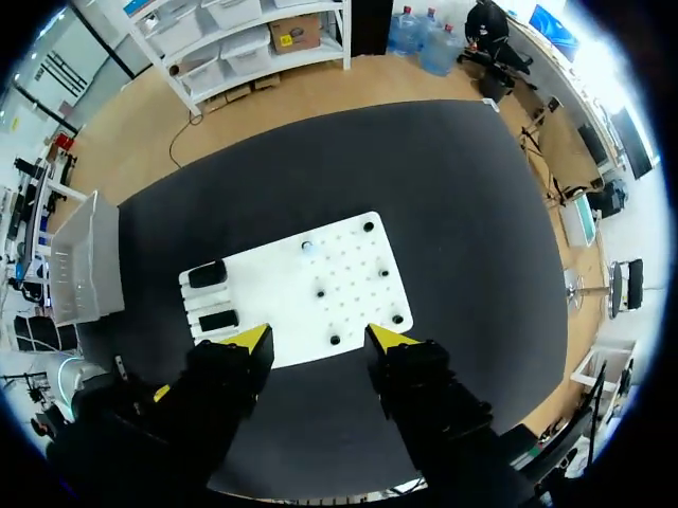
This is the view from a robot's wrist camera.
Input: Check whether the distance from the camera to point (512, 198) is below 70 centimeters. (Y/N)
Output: Y
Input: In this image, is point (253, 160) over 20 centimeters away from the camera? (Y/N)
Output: Y
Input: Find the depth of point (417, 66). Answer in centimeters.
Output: 121.4 centimeters
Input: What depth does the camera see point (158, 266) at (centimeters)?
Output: 29.3 centimeters
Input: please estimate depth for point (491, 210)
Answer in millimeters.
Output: 278 millimeters
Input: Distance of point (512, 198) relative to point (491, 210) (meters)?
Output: 0.067 meters
